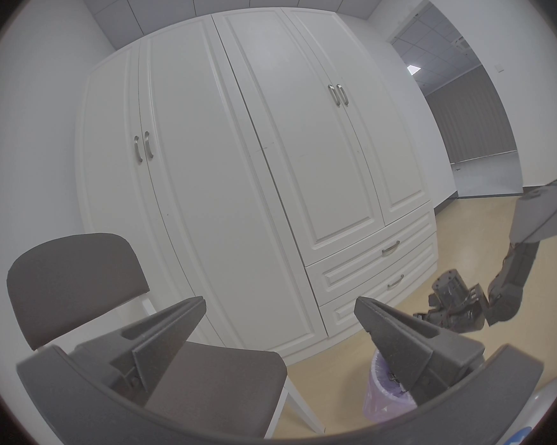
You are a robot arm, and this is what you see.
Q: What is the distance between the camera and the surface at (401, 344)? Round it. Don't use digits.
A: five centimetres
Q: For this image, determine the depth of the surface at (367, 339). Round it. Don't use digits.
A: fifty-nine centimetres
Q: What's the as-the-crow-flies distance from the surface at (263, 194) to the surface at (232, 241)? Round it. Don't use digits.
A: eighteen centimetres
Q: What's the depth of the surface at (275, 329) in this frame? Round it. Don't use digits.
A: fifty-seven centimetres
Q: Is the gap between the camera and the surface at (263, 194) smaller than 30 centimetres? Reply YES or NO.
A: NO
